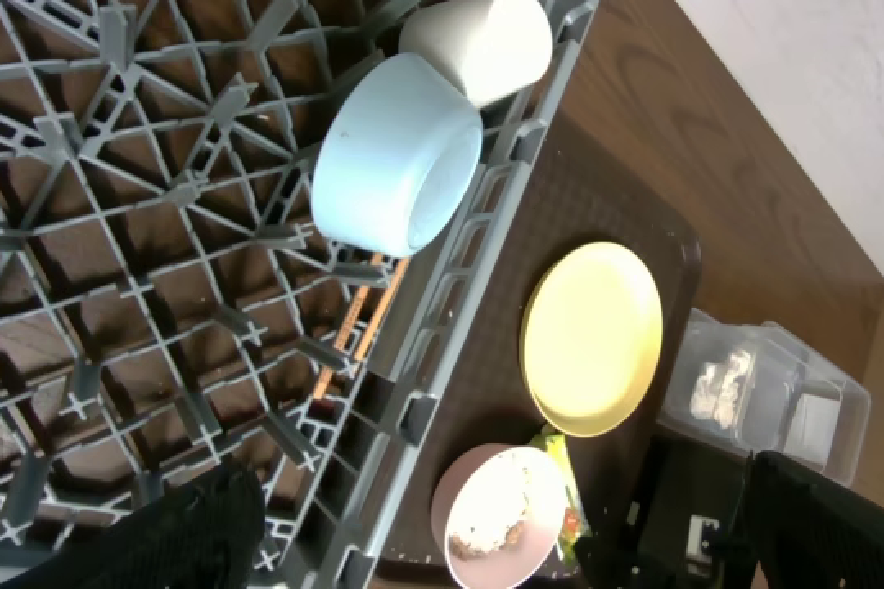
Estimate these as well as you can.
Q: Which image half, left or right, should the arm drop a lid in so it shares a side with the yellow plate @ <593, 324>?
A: Right
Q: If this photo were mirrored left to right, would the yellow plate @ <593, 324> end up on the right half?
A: No
